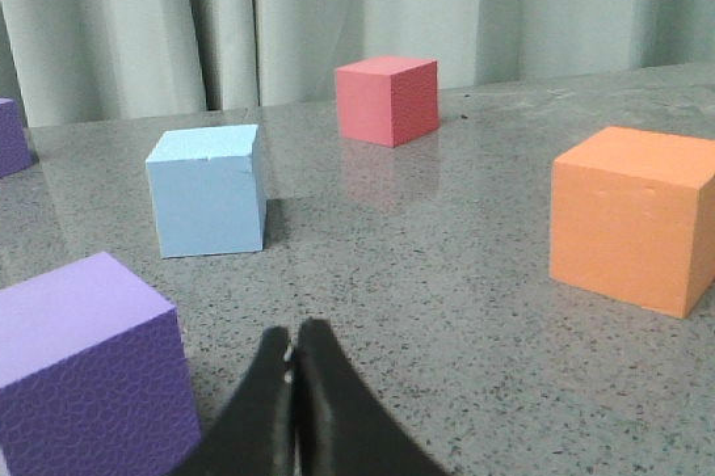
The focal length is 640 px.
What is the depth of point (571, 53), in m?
0.70
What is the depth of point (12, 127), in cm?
55.5
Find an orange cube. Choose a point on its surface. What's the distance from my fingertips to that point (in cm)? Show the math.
Where the fingertips would meet: at (307, 373), depth ~ 11.7 cm
Orange cube: at (633, 218), depth ~ 27.8 cm
Forward = object depth - fingertip depth = 27.8 - 11.7 = 16.1 cm
Right of the fingertips ~ 14.3 cm
Down from the fingertips ~ -2.2 cm
Total distance = sqrt(forward**2 + right**2 + down**2) = sqrt(16.1**2 + 14.3**2 + (-2.2)**2) = 21.6 cm
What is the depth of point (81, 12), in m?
0.70
